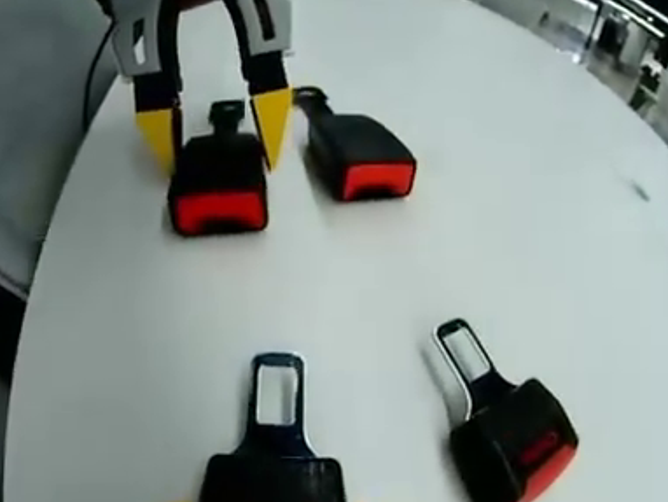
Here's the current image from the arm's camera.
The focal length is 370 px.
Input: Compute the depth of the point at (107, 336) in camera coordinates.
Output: 5.8 inches.
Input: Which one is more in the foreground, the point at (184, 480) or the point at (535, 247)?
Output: The point at (184, 480).
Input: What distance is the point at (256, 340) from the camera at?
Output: 6.3 inches.
